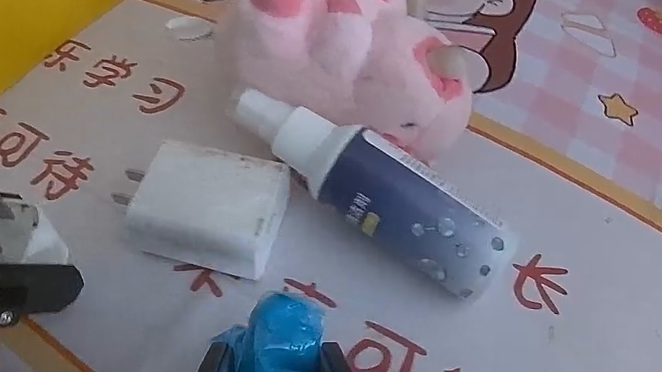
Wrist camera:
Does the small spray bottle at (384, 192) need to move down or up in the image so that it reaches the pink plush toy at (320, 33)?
up
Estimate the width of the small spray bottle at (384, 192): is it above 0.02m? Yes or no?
yes
